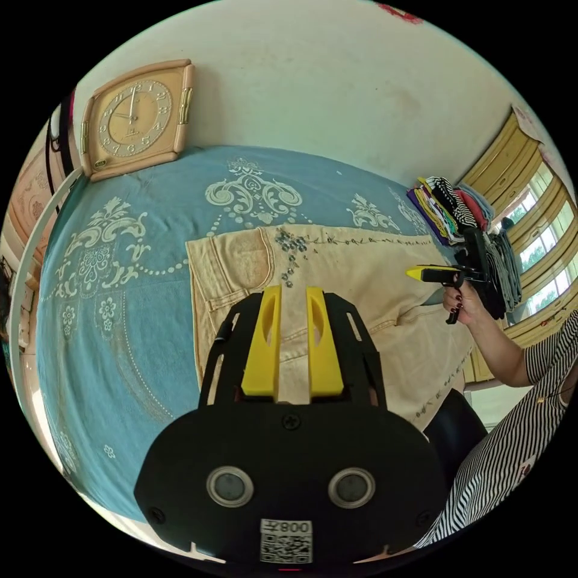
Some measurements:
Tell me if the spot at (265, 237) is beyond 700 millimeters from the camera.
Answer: no
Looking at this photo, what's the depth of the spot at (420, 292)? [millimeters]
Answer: 471 millimeters
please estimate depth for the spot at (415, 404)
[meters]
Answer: 0.303 meters
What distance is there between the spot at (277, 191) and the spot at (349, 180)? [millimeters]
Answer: 444 millimeters
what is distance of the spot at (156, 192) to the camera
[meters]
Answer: 0.350 meters
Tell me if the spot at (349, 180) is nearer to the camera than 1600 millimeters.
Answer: yes
